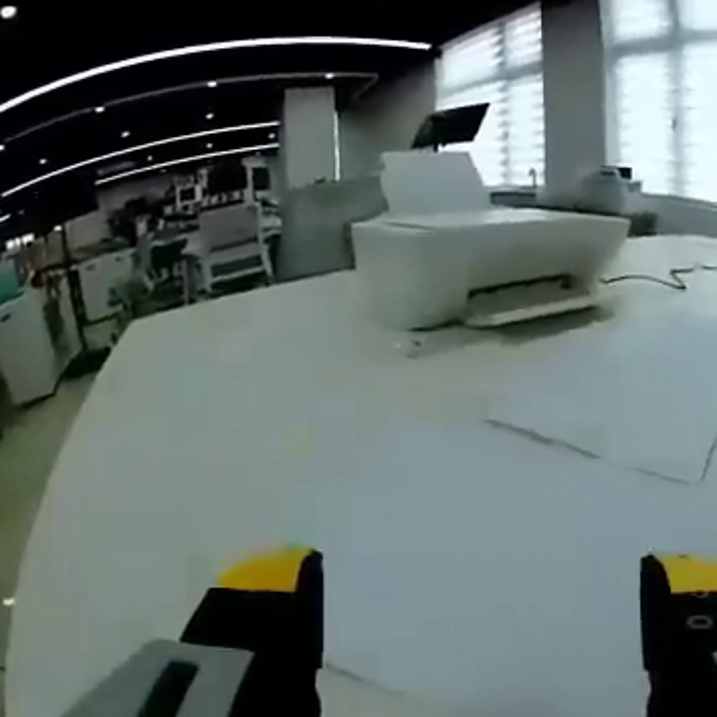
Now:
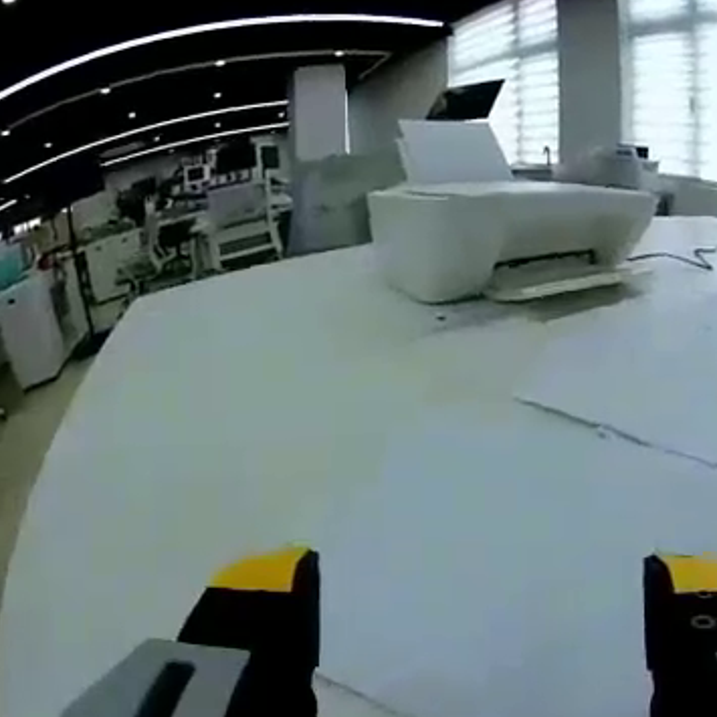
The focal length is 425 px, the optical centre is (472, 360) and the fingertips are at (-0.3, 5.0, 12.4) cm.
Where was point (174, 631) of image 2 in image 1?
[177, 632]
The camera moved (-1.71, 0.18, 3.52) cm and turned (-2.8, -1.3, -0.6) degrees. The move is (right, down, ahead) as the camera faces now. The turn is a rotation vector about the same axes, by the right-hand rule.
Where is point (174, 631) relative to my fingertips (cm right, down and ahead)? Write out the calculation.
Same point in image 1: (177, 632)
Lens distortion: too large to triangulate
Depth ≈ 13.8 cm
Right of the camera ≈ -14.8 cm
Down from the camera ≈ 13.4 cm
Offset = (right, down, depth) − fingertips = (-14.8, 13.4, 13.8) − (-0.3, 5.0, 12.4) = (-14.5, 8.4, 1.4) cm
Is that point where the fingertips would close? no
